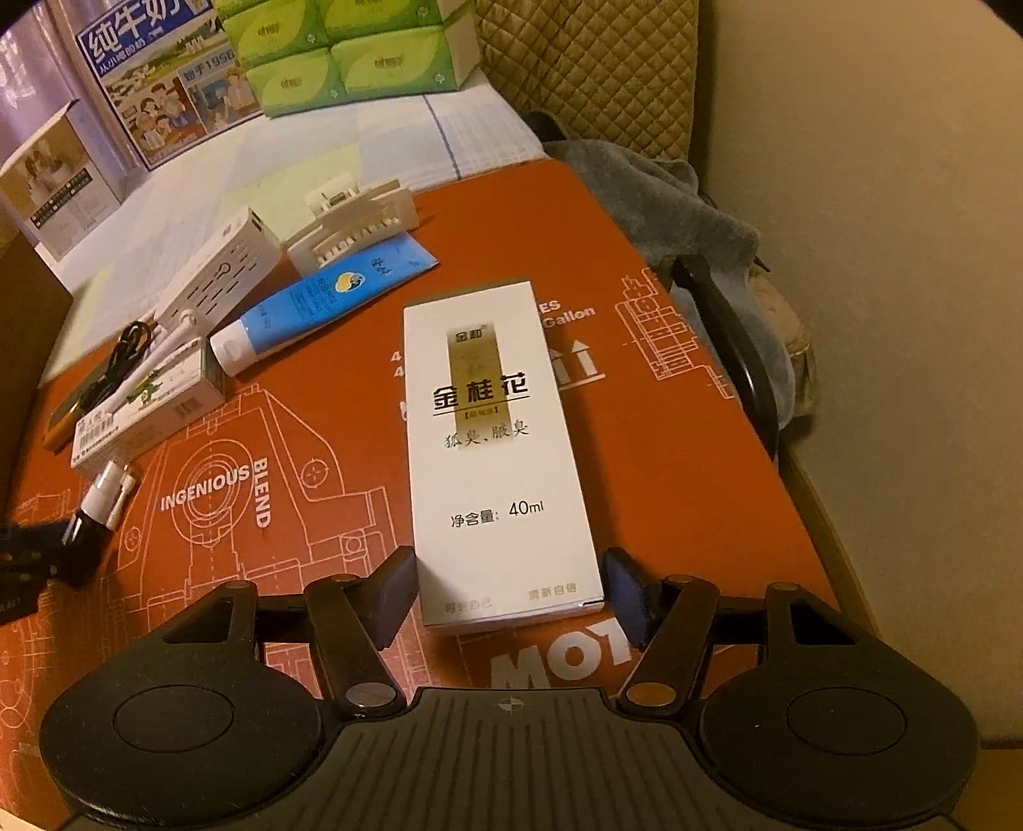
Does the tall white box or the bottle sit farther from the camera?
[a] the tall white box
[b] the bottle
[b] the bottle
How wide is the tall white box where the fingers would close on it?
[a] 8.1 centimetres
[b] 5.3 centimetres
[b] 5.3 centimetres
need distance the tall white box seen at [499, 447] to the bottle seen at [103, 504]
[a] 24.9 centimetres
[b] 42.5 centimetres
[a] 24.9 centimetres
